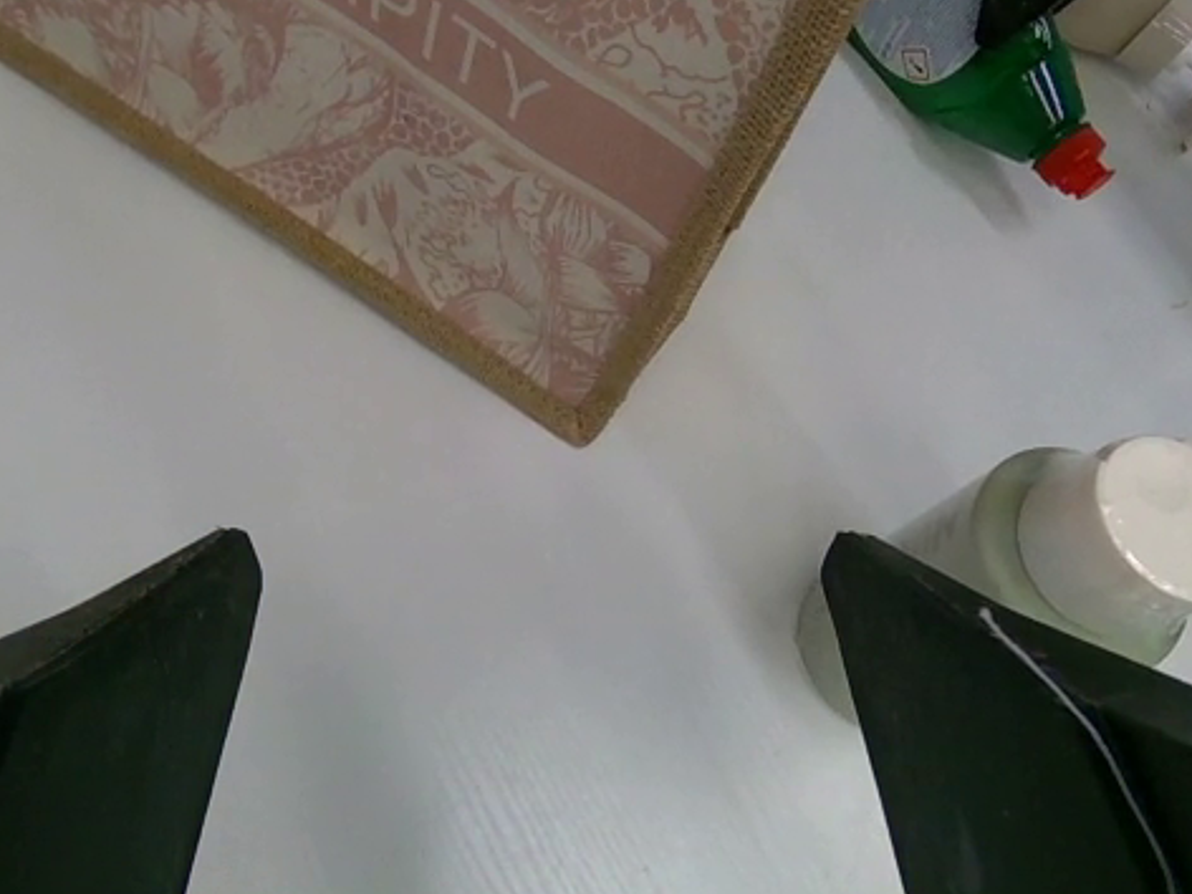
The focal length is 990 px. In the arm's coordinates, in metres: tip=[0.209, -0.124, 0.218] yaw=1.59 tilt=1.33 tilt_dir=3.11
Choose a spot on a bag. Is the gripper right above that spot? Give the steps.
Bag: at (496, 61)
Going straight down, the gripper lands at: (420, 753)
Error right in the image: about -0.004 m
Error up in the image: about 0.178 m
Image right, in the arm's axes = (cos(yaw), sin(yaw)) = (cos(1.59), sin(1.59)) = (-0.019, 1.000)
Image up, in the arm's axes = (-sin(yaw), cos(yaw)) = (-1.000, -0.019)
Move = error right * image right + error up * image up = -0.004 * (-0.019, 1.000) + 0.178 * (-1.000, -0.019) = (-0.178, -0.007) m
Target = tip + move = (0.209, -0.124) + (-0.178, -0.007) = (0.031, -0.131) m
Length of the move = sqrt((-0.178)^2 + (-0.007)^2) = 0.178 m
Lined up (within 0.02 m)? 0.178 >= 0.02, so no
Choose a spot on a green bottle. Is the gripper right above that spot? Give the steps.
Green bottle: at (1013, 99)
Going straight down, the gripper lands at: (420, 753)
Error right in the image: about 0.251 m
Error up in the image: about 0.297 m
Image right, in the arm's axes = (cos(yaw), sin(yaw)) = (cos(1.59), sin(1.59)) = (-0.019, 1.000)
Image up, in the arm's axes = (-sin(yaw), cos(yaw)) = (-1.000, -0.019)
Move = error right * image right + error up * image up = 0.251 * (-0.019, 1.000) + 0.297 * (-1.000, -0.019) = (-0.302, 0.245) m
Target = tip + move = (0.209, -0.124) + (-0.302, 0.245) = (-0.093, 0.121) m
Length of the move = sqrt((-0.302)^2 + 0.245^2) = 0.389 m
Lined up (within 0.02 m)? 0.389 >= 0.02, so no
